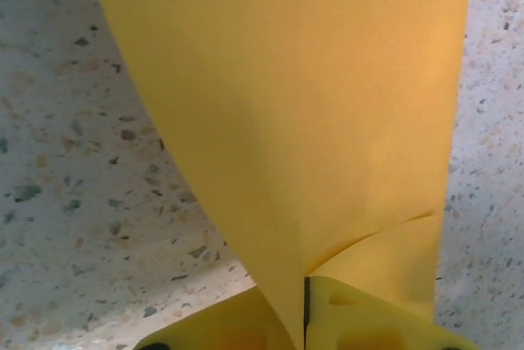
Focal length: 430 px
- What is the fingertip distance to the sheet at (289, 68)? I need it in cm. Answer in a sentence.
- The gap between the jaw tips and the sheet at (289, 68) is about 5 centimetres.
